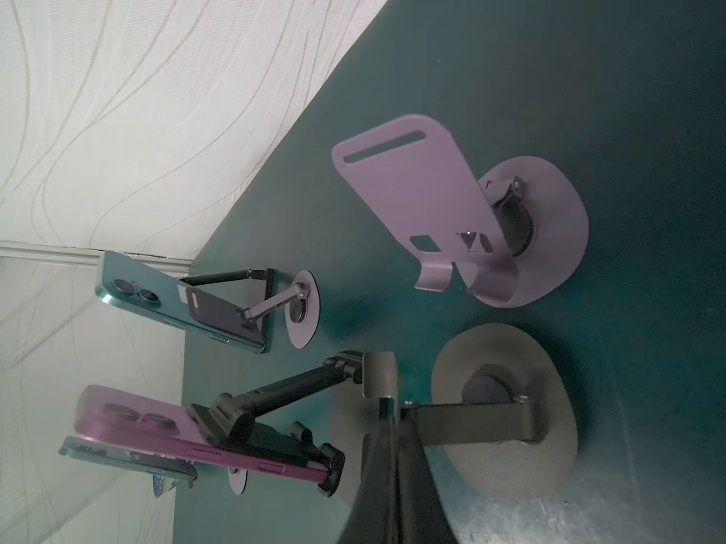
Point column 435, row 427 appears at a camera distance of 12 centimetres.
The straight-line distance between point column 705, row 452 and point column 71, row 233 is 102 centimetres.
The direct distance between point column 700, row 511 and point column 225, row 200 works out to 74 centimetres.
